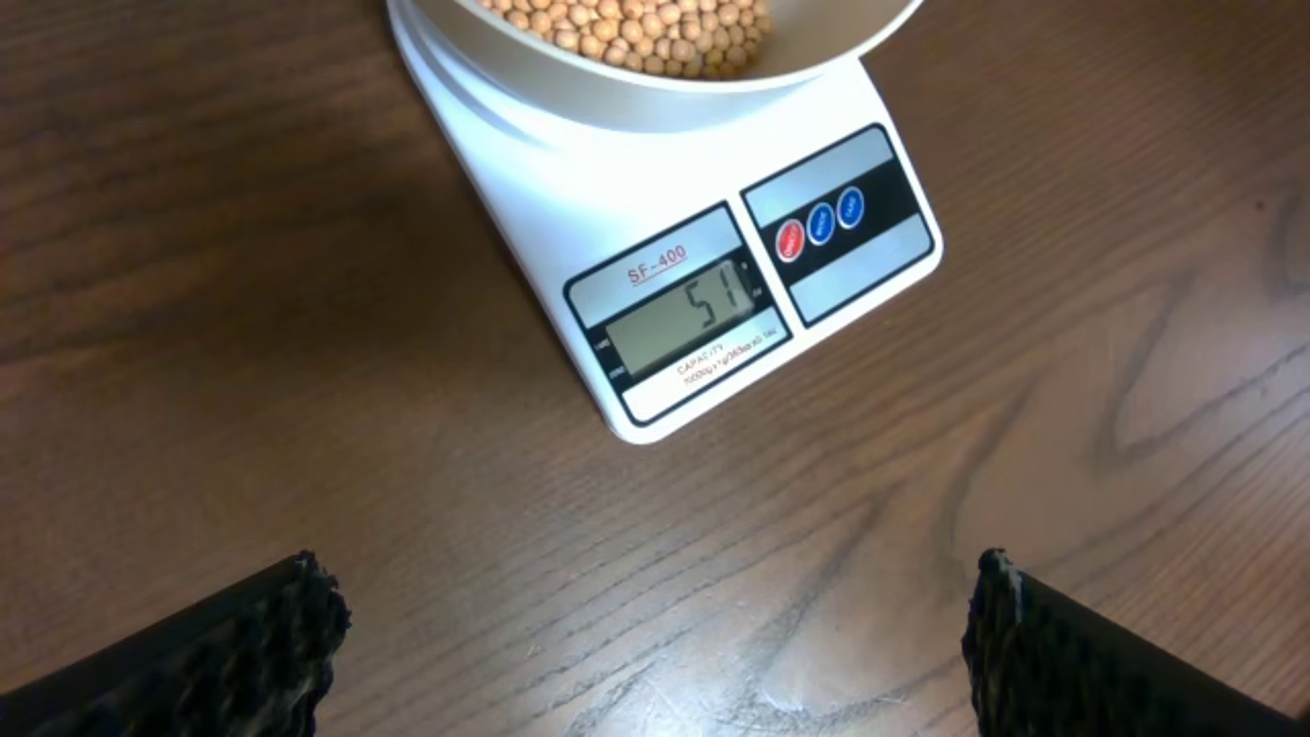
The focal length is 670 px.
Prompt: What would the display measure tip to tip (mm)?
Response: 51 mm.

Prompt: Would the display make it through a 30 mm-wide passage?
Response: Yes.

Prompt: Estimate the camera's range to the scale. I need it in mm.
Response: 232 mm.

